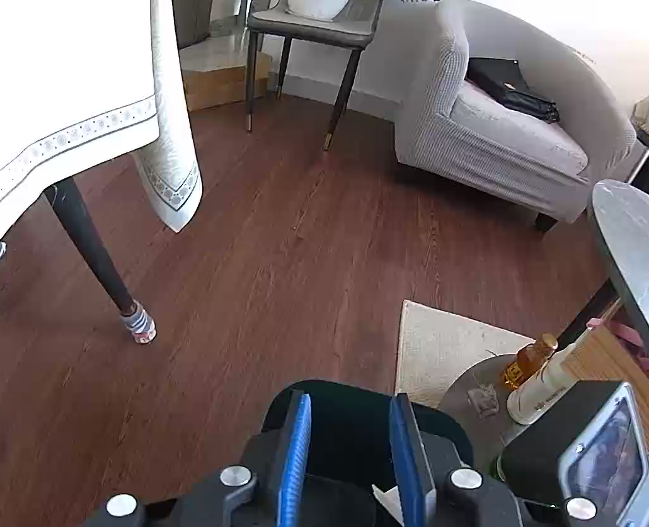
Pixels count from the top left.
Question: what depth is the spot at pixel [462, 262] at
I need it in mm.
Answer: The camera is 1033 mm from the spot at pixel [462, 262].

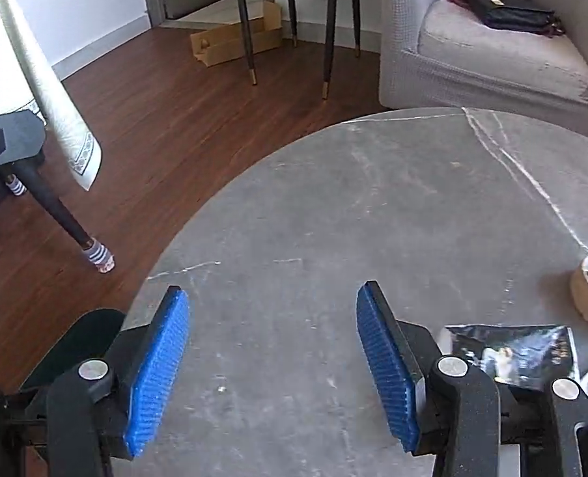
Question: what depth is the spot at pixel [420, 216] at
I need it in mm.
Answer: The camera is 255 mm from the spot at pixel [420, 216].

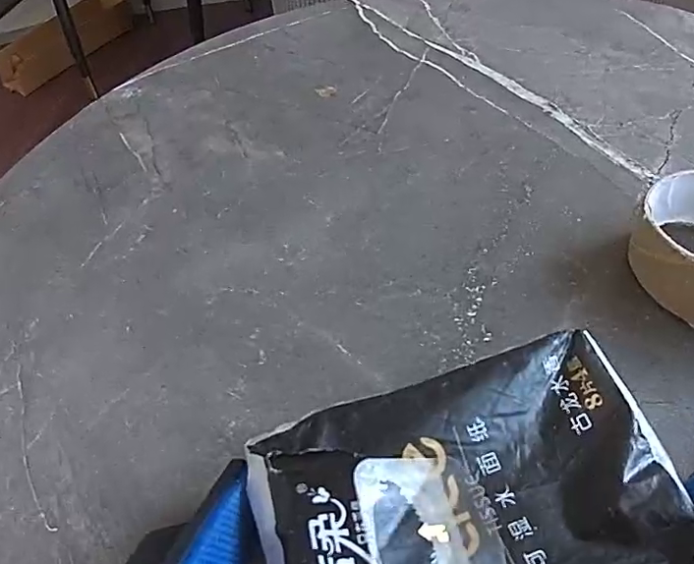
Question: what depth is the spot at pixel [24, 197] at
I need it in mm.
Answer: The camera is 207 mm from the spot at pixel [24, 197].

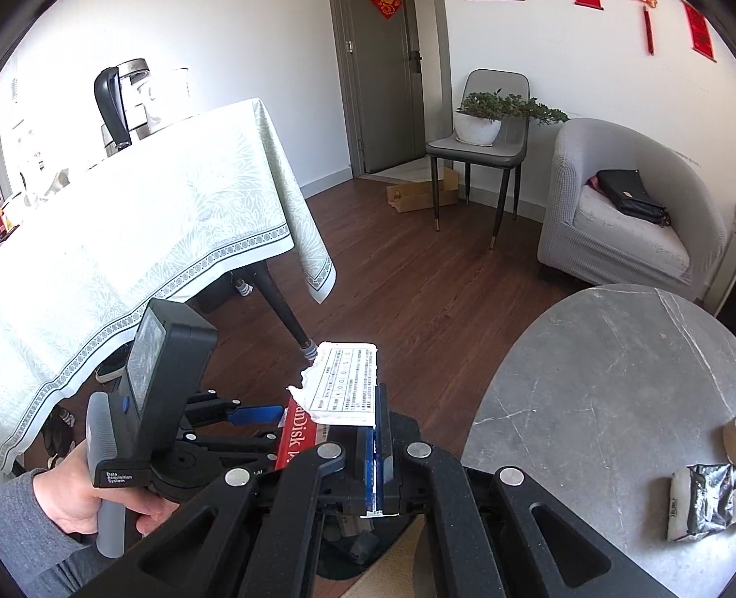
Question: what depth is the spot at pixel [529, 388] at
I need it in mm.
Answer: The camera is 180 mm from the spot at pixel [529, 388].

